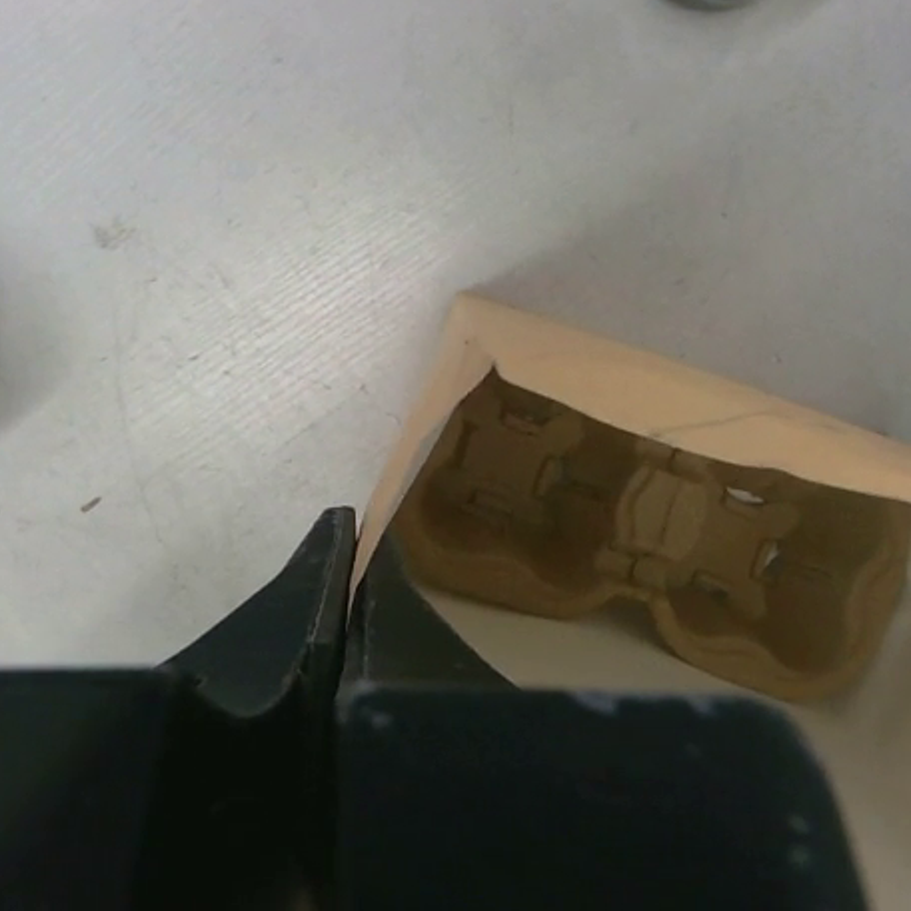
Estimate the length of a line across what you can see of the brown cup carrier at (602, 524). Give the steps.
Actual size ≈ 19.5 cm
Edges: (421, 467), (890, 616)
Apparent size = √((890 − 421)² + (616 − 467)²) = 492 px
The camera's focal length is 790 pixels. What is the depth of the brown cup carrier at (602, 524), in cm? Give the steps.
Depth = focal length × actual size / apparent size = 790 × 19.5 / 492 = 31.3 cm
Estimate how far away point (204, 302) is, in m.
0.361
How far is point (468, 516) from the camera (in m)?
0.333
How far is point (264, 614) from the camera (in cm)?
9.4
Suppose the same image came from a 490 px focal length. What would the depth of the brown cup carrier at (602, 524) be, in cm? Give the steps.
Depth = focal length × actual size / apparent size = 490 × 19.5 / 492 = 19.4 cm
